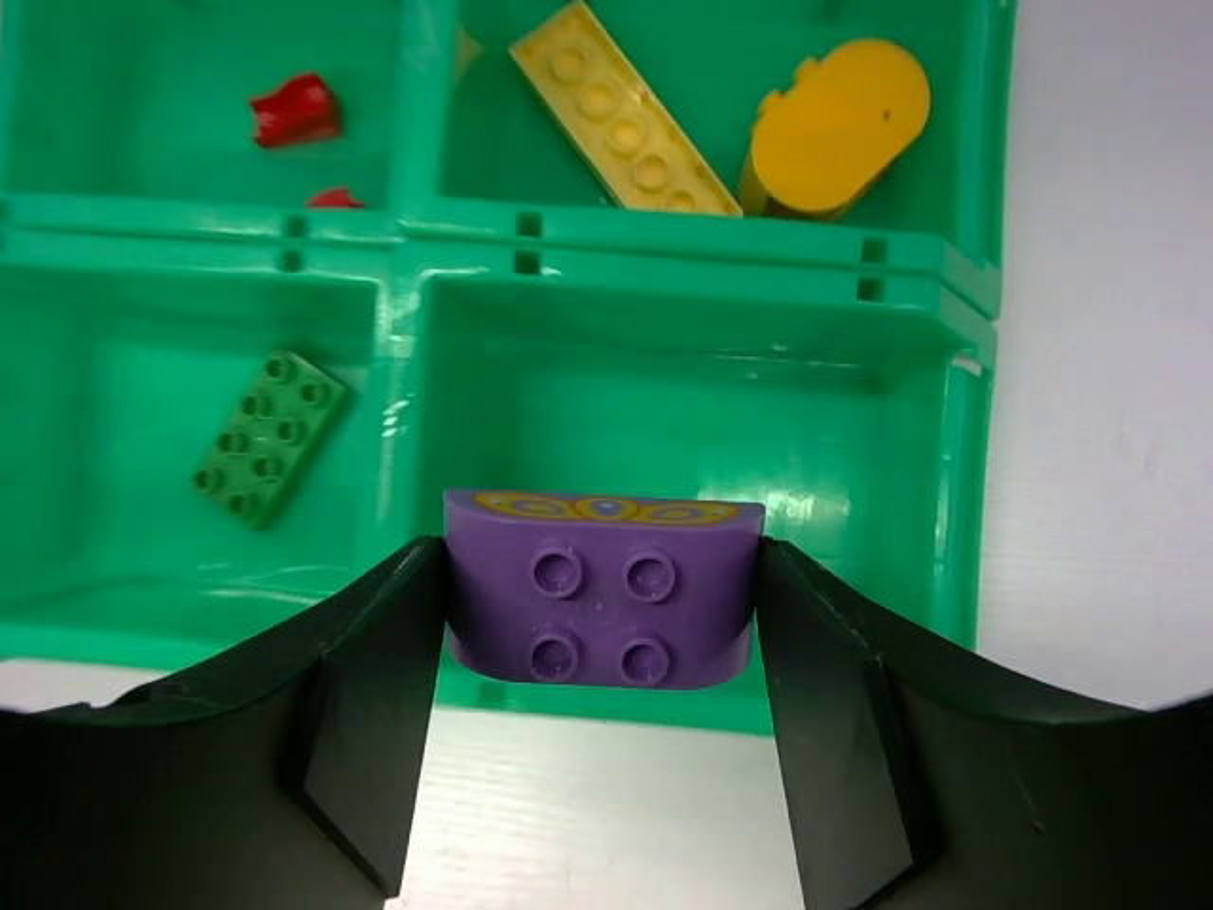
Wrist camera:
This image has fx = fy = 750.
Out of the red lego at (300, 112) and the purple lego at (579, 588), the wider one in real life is the purple lego.
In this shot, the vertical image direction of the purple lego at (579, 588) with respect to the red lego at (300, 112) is down.
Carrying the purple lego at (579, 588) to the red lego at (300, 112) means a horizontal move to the left in the frame.
